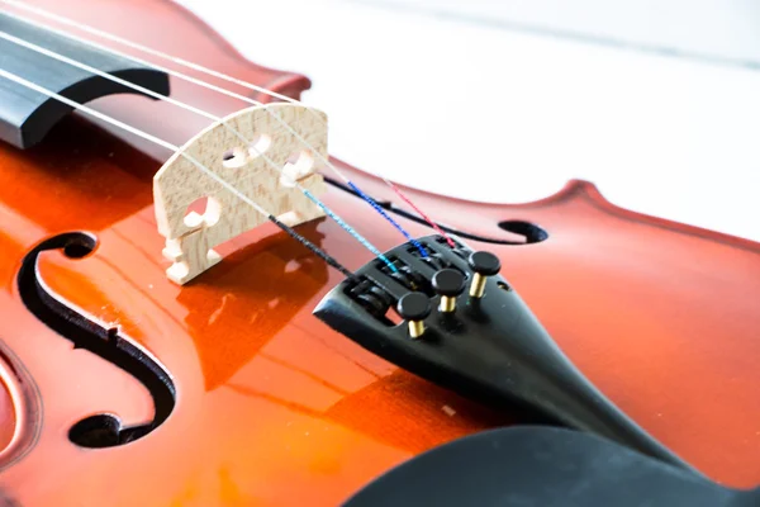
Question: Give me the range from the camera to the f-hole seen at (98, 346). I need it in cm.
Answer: About 25.0cm from the camera.

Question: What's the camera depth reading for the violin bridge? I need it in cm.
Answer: It's 25.9cm away.

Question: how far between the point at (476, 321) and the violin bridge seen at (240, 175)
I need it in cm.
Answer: My estimate is 6.7cm.

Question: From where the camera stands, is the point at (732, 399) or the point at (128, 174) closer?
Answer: The point at (732, 399), by the look of it.

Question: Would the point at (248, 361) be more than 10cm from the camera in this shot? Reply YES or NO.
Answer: YES.

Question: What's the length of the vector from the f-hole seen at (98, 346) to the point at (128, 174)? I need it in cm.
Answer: My estimate is 6.3cm.

